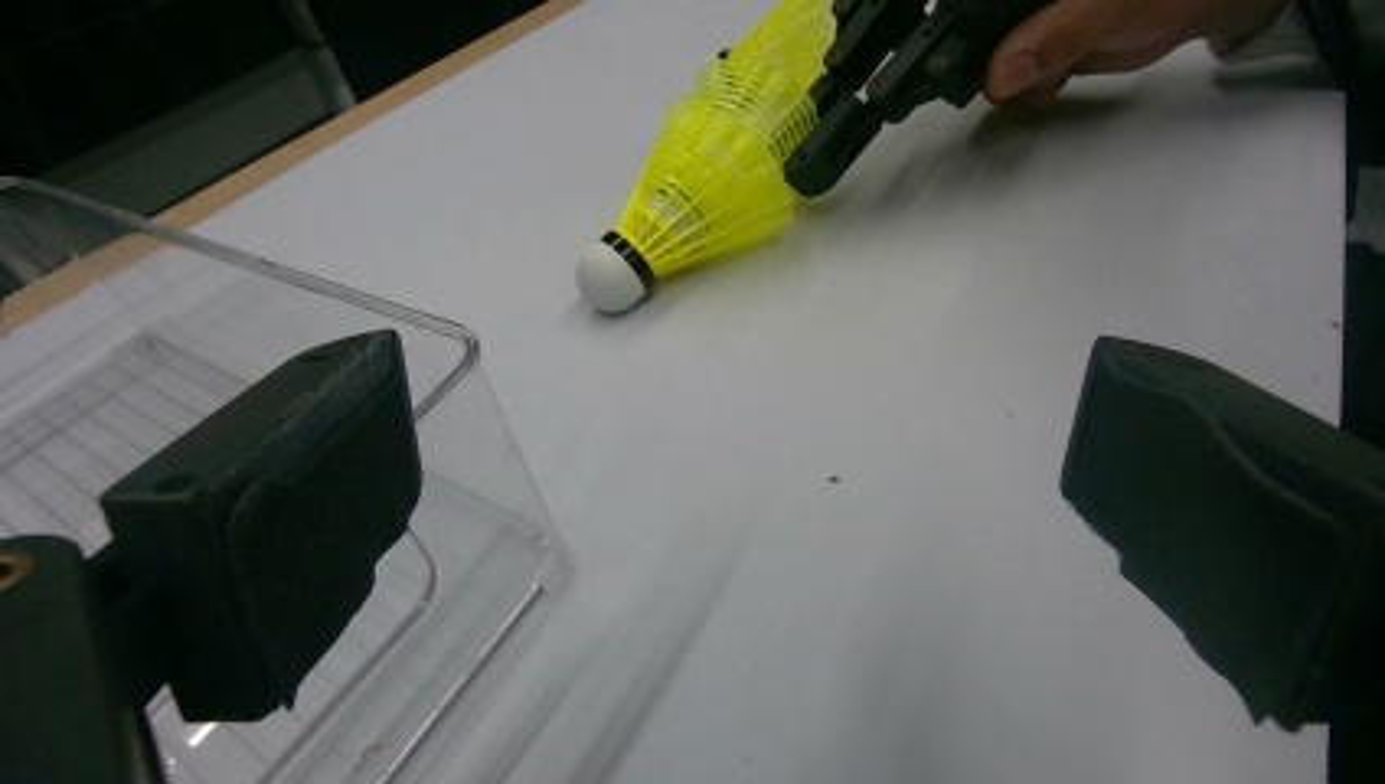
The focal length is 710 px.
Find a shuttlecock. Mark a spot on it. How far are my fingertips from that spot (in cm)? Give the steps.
Where the fingertips would meet: at (756, 405), depth ≈ 11.2 cm
Shuttlecock: at (713, 197), depth ≈ 26.3 cm
Ahead = object depth - fingertip depth = 26.3 - 11.2 = 15.1 cm
Right of the fingertips ≈ -0.2 cm
Down from the fingertips ≈ -7.4 cm
Total distance = sqrt(ahead^2 + right^2 + down^2) = sqrt(15.1^2 + (-0.2)^2 + (-7.4)^2) = 16.8 cm
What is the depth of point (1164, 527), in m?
0.07
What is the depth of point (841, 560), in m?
0.18
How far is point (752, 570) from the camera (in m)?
0.19
